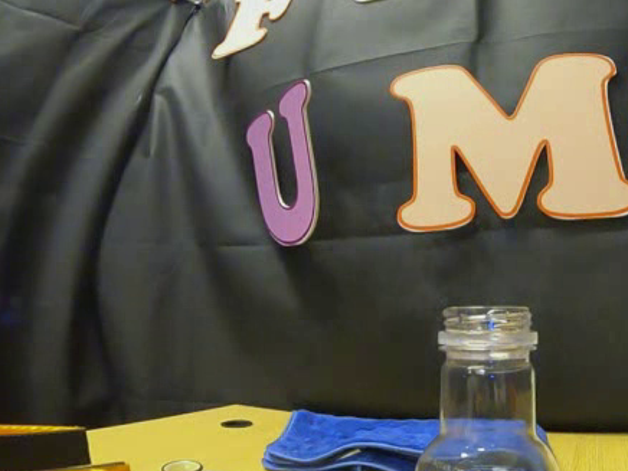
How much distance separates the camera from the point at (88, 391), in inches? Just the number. 31.6
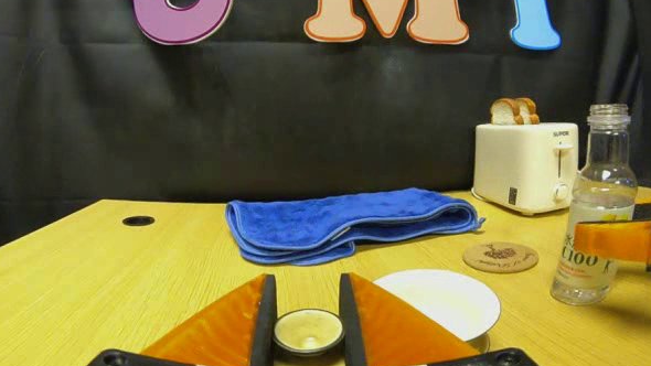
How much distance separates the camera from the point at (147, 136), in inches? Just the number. 24.4
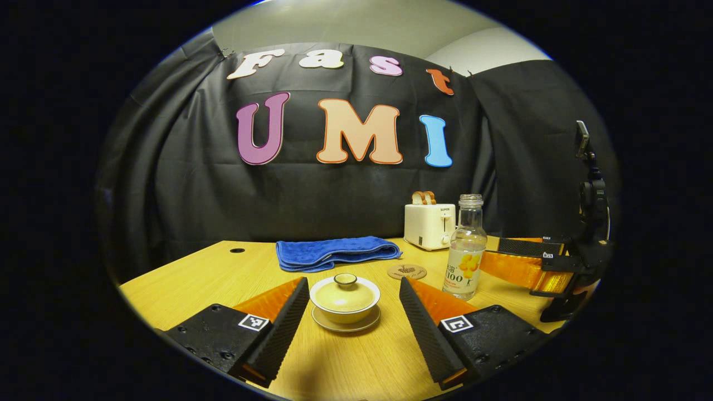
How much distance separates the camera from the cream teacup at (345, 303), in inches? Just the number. 6.4
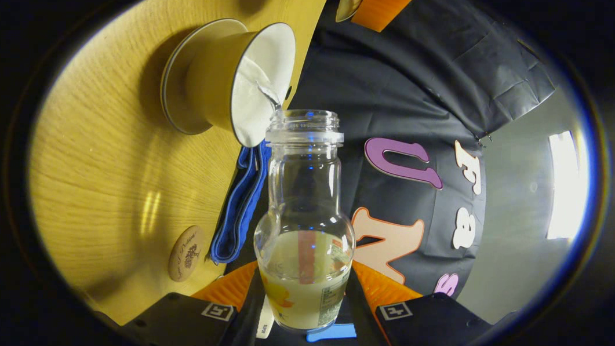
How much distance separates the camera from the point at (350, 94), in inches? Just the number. 27.4
